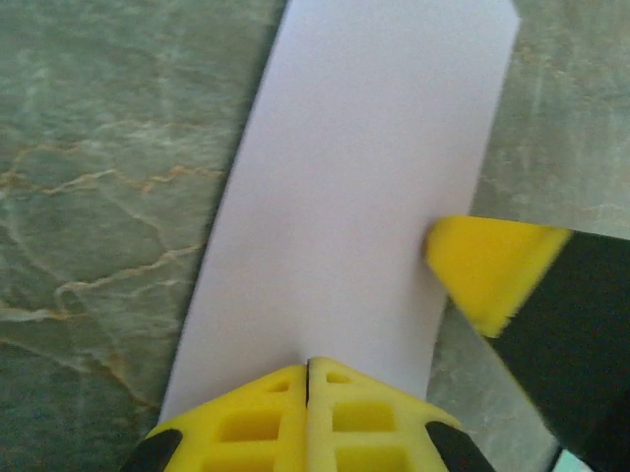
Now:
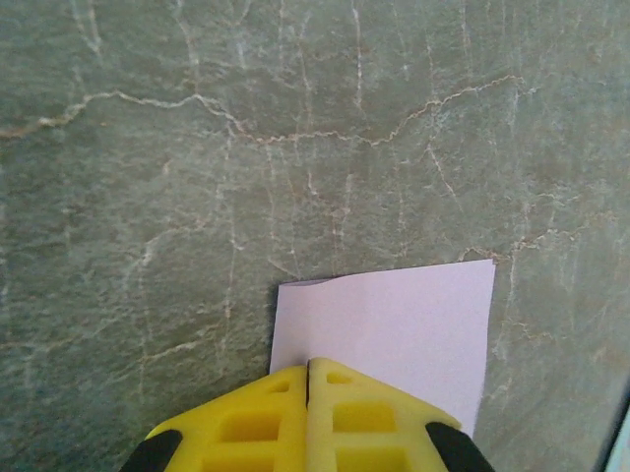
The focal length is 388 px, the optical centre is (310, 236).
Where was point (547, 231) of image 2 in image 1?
[566, 73]
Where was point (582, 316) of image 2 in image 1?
[584, 195]
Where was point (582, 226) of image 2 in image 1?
[591, 99]
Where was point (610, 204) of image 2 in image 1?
[613, 102]
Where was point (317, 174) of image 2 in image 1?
out of view
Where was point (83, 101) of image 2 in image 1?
out of view
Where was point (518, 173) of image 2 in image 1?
out of view
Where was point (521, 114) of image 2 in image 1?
out of view
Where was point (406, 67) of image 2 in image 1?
out of view
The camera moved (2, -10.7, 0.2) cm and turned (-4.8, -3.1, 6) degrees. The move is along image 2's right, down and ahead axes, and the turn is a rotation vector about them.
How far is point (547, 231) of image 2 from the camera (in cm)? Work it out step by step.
Same point in image 1: (566, 73)
Lens distortion: small
With the camera's turn undone = (566, 73) rotated by (4.8, 3.1, -6) degrees = (588, -4)
Disparity in y = -4 - 231 = -235 px
Pixels from centre = -4 - 236 = -240 px
Depth = (focal length · move down - pixels from centre · move ahead) / disparity = (388 · (-10.7) - (-240) · 0.2) / (-235) = (-4151.6 - (-48)) / (-235) = -4103.6 / (-235) = 17.5 cm
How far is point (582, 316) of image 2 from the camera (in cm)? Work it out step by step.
Same point in image 1: (584, 195)
Lens distortion: small
With the camera's turn undone = (584, 195) rotated by (4.8, 3.1, -6) degrees = (614, 128)
Disparity in y = 128 - 316 = -188 px
Pixels from centre = 128 - 236 = -108 px
Depth = (focal length · move down - pixels from centre · move ahead) / disparity = (388 · (-10.7) - (-108) · 0.2) / (-188) = (-4151.6 - (-21.6)) / (-188) = -4130 / (-188) = 22.0 cm
